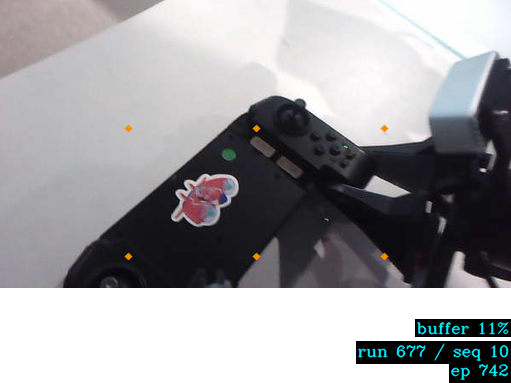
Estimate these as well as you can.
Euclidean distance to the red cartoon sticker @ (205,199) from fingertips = 17 cm
